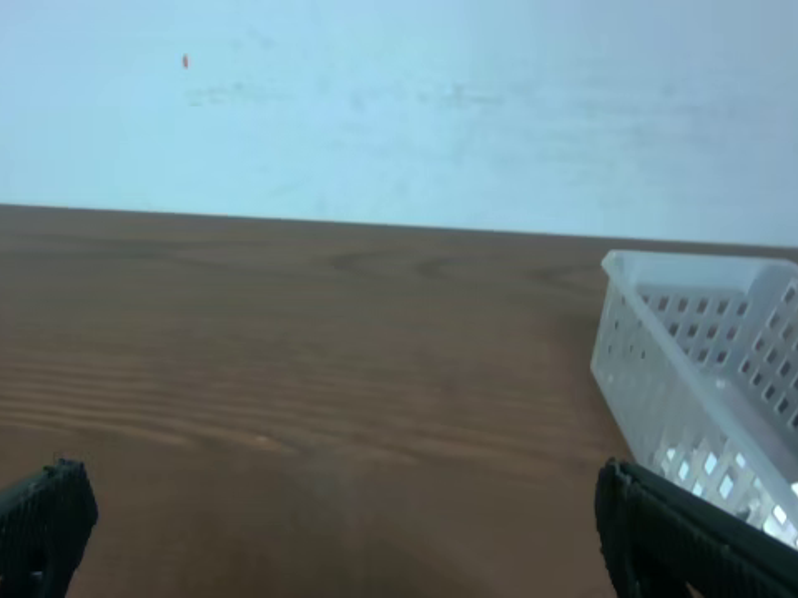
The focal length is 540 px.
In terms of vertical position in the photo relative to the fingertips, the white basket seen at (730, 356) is further up.
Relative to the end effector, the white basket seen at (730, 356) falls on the right.
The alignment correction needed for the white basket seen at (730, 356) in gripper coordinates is 11 in right and 5 in down.
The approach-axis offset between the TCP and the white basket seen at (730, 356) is 10 in.
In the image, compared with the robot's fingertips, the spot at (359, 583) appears lower.
